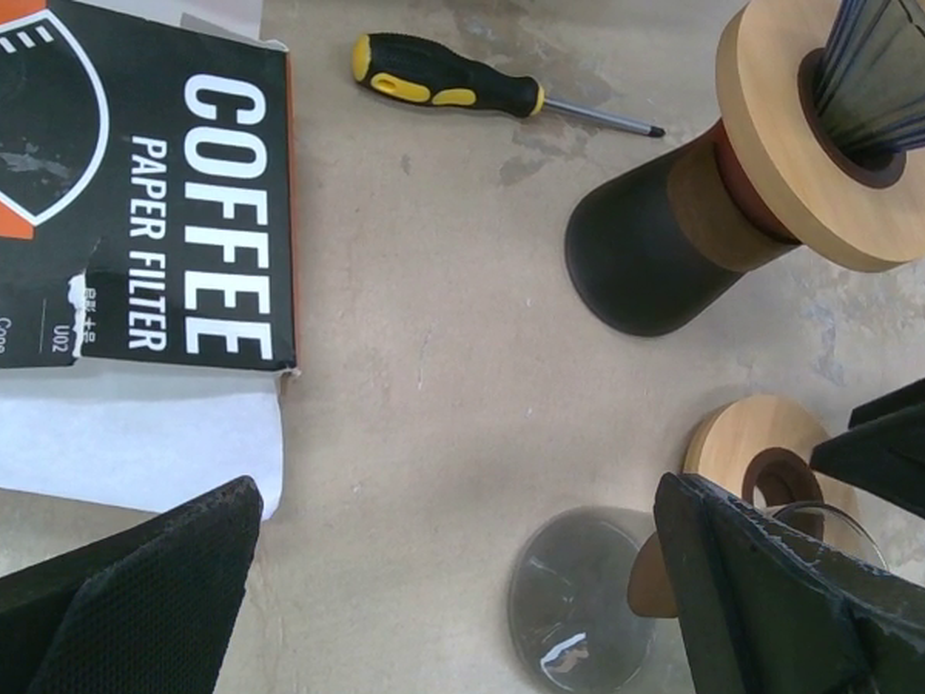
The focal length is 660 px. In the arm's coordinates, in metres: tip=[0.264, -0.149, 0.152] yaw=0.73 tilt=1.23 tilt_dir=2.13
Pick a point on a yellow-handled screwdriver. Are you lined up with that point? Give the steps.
Yellow-handled screwdriver: at (410, 70)
Spot straight below the gripper: (334, 542)
Error right in the image: about 0.009 m
Error up in the image: about 0.214 m
Image right, in the arm's axes = (cos(yaw), sin(yaw)) = (cos(0.73), sin(0.73)) = (0.745, 0.667)
Image up, in the arm's axes = (-sin(yaw), cos(yaw)) = (-0.667, 0.745)
Move = error right * image right + error up * image up = 0.009 * (0.745, 0.667) + 0.214 * (-0.667, 0.745) = (-0.136, 0.165) m
Target = tip + move = (0.264, -0.149) + (-0.136, 0.165) = (0.128, 0.016) m
Length of the move = sqrt((-0.136)^2 + 0.165^2) = 0.214 m
Lined up (within 0.02 m)? 0.214 >= 0.02, so no
